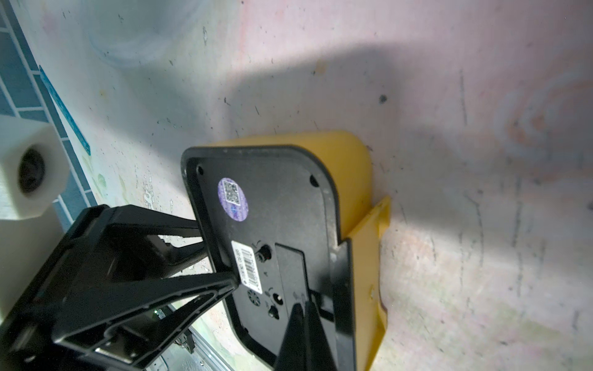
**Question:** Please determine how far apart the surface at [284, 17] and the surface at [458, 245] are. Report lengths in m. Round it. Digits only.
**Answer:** 0.13

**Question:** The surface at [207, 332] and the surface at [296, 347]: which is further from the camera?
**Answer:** surface at [207, 332]

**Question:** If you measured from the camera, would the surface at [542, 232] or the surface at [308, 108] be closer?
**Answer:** surface at [542, 232]

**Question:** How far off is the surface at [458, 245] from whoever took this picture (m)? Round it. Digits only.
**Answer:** 0.09

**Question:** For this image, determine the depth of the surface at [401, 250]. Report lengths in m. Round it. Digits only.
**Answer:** 0.11

